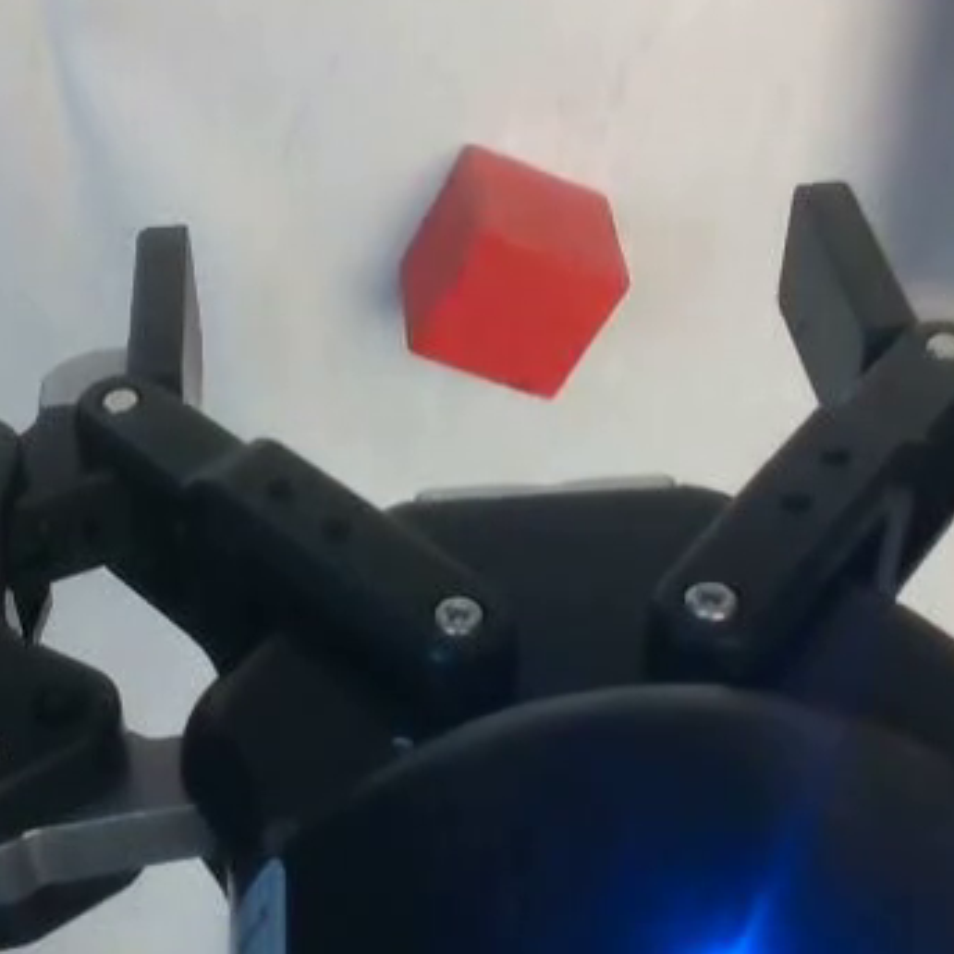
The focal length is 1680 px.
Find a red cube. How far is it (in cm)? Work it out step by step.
Position in the image: (517, 275)
Edge pixels: (418, 238), (612, 313)
Size in the image = sqrt((612 - 418)^2 + (313 - 238)^2) = 208 px
Real size ≈ 6.6 cm
Depth = focal length * real size / size in the image = 1680 * 6.6 / 208 = 53.3 cm
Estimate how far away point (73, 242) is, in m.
0.541
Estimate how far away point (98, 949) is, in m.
0.800
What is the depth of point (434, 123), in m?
0.514
